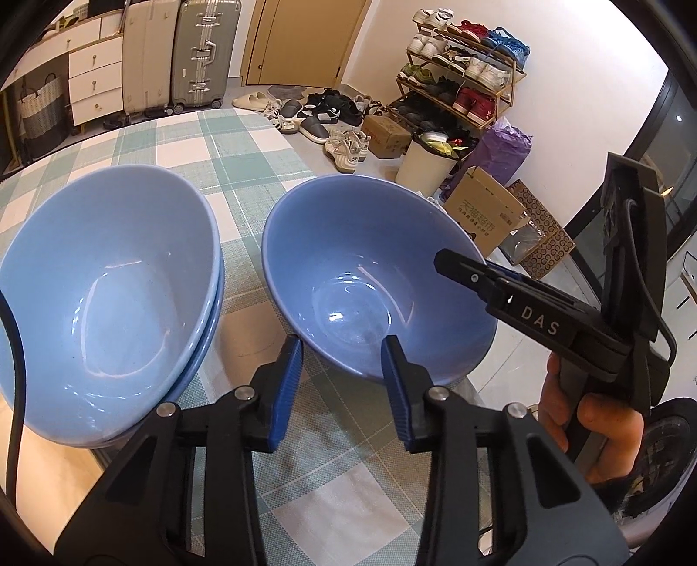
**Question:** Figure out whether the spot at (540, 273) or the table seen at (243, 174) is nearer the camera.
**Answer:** The table seen at (243, 174) is nearer the lens.

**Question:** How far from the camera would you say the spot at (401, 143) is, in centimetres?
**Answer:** Its depth is about 169.7 cm.

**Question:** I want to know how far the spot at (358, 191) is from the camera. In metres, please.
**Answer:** 0.240 m.

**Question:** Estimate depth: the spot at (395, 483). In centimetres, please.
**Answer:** Roughly 18.0 cm.

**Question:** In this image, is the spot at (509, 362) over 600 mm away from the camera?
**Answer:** Yes.

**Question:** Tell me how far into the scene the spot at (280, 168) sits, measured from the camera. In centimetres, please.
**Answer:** Depth: 39.3 cm.

